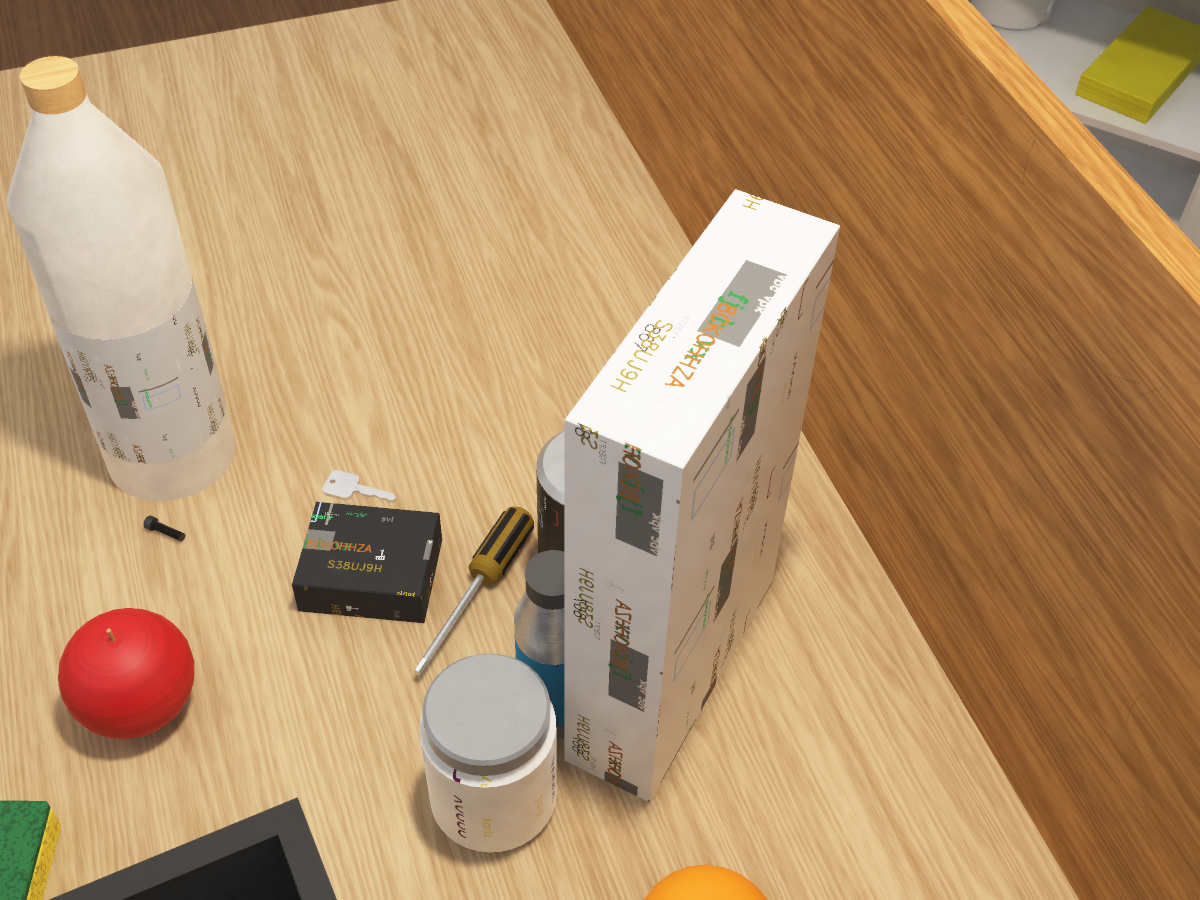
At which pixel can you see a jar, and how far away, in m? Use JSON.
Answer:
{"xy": [489, 752], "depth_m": 0.735}

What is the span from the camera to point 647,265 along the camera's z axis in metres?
1.130

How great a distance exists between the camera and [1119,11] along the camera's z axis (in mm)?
1574

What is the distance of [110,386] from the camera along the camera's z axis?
882 millimetres

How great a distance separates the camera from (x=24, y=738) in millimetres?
851

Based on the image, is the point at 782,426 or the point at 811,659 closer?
the point at 782,426

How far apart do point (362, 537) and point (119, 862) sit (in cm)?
23.9

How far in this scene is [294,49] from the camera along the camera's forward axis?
4.298 feet

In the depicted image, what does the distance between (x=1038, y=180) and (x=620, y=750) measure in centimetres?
37.8

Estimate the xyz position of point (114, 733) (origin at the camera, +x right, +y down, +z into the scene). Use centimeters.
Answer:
(-27.8, 16.2, 81.9)

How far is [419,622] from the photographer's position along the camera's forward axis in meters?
0.908

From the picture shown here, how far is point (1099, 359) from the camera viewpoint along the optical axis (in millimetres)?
652

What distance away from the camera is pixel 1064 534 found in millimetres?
718

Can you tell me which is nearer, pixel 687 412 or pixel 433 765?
pixel 687 412

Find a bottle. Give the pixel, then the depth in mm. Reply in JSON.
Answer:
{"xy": [118, 291], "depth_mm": 826}

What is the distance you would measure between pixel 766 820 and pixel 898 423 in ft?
0.815

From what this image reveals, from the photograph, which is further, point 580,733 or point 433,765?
point 580,733

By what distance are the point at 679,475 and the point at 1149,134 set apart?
1029mm

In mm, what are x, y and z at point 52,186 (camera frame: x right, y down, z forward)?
(-299, -144, 781)
